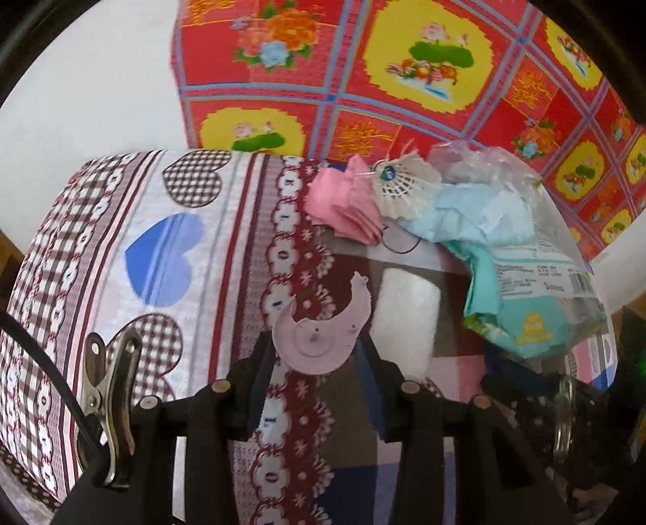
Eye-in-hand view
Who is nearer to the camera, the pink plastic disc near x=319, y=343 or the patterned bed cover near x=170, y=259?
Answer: Pretty sure it's the pink plastic disc.
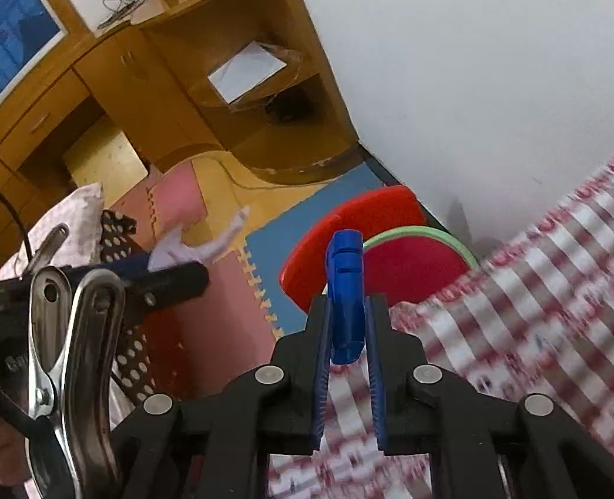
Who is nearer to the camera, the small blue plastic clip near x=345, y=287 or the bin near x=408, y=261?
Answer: Pretty sure it's the small blue plastic clip.
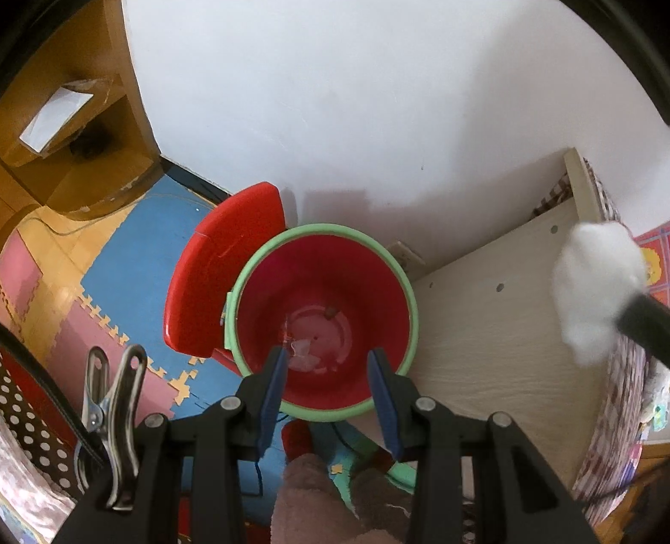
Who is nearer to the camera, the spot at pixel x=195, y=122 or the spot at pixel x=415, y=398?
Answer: Pretty sure it's the spot at pixel x=415, y=398.
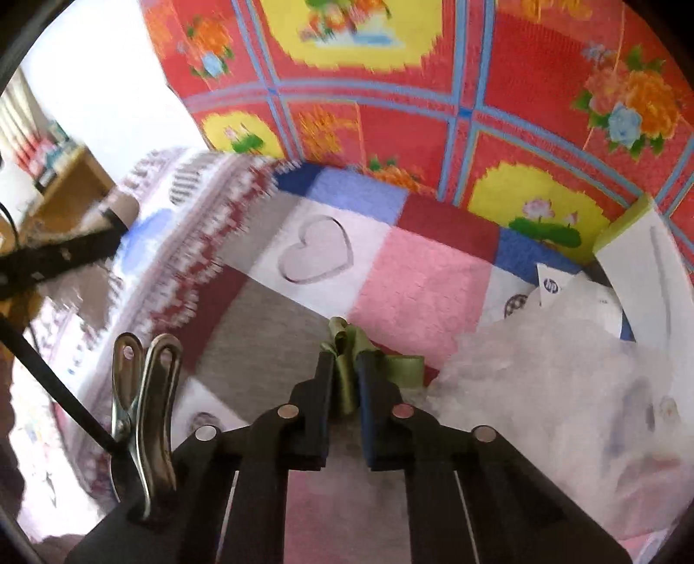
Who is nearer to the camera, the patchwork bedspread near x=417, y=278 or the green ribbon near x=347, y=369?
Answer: Pretty sure it's the green ribbon.
